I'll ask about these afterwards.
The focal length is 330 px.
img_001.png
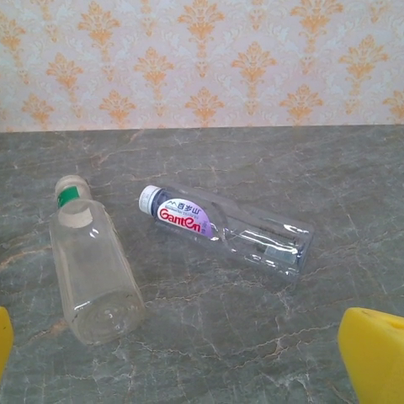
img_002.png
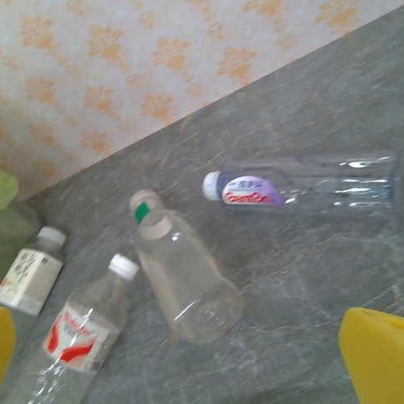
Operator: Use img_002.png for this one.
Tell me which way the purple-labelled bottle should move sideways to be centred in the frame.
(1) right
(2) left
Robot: 2
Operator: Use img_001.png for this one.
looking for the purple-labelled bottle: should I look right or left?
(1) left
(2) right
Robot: 2
